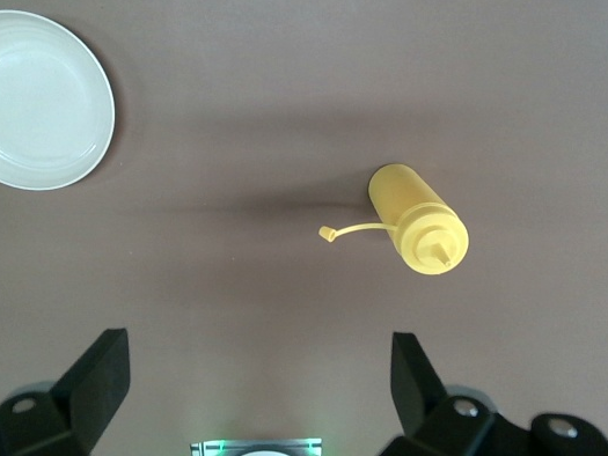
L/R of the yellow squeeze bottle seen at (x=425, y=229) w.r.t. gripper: right
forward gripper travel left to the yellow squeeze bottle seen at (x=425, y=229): 226 mm
